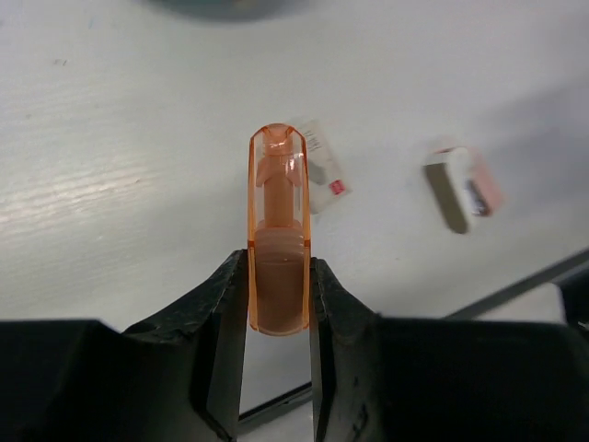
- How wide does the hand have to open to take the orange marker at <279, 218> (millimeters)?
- 23 mm
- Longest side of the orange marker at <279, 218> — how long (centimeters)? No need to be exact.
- 8 cm
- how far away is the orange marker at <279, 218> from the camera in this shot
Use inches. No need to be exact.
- 5 in
